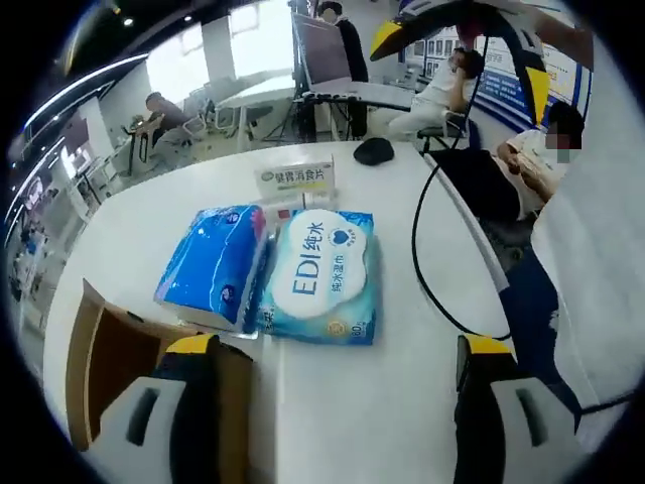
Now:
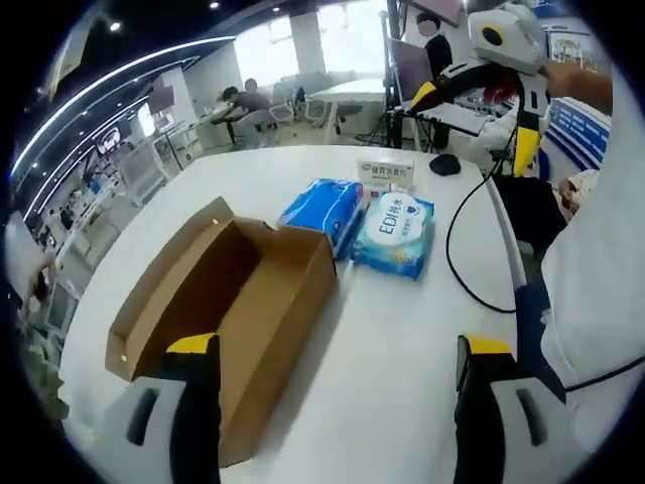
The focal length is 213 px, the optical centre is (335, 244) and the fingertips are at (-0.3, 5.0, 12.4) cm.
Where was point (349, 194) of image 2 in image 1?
[240, 230]
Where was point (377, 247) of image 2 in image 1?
[296, 321]
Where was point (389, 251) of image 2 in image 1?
[318, 322]
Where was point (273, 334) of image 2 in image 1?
out of view
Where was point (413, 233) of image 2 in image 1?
[351, 282]
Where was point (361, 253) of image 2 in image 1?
[275, 330]
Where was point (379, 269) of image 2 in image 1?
[310, 342]
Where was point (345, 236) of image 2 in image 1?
[249, 296]
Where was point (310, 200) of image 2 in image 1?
[189, 252]
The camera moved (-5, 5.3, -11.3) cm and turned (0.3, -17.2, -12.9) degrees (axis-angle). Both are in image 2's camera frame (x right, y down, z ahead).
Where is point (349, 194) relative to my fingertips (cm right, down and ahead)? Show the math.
Match in image 1: (240, 230)
Lens distortion: too large to triangulate
Depth by eye ≈ 33.7 cm
Right of the camera ≈ 2.3 cm
Down from the camera ≈ -8.2 cm
Offset = (right, down, depth) − fingertips = (2.3, -8.2, 33.7) − (-0.3, 5.0, 12.4) = (2.6, -13.2, 21.3) cm
Is that point where the fingertips would close? no
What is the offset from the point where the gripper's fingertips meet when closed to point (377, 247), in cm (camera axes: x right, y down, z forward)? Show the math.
Match in image 1: (296, 321)
Lens distortion: small
Corrected for the turn = (296, 321) rotated by (-0.3, 17.2, 12.9) degrees = (344, 317)
Parallax in y = 317 − 247 = 70 px
Pixels from centre = 317 − 244 = 73 px
Depth = (focal length × move down − pixels from centre × move ahead) ÷ parallax = (213 × 5.3 − 73 × (-11.3)) ÷ 70 = (1128.9 − (-824.9)) ÷ 70 = 1953.8 ÷ 70 = 27.9 cm
Right of the camera = (x − centre x) × depth ÷ focal length = (377 − 335) × 27.9 ÷ 213 = 5.5 cm
Down from the camera = (y − centre y) × depth ÷ focal length = (247 − 244) × 27.9 ÷ 213 = 0.4 cm
Offset = (right, down, depth) − fingertips = (5.5, 0.4, 27.9) − (-0.3, 5.0, 12.4) = (5.8, -4.6, 15.5) cm
Is that point where the fingertips would close? no
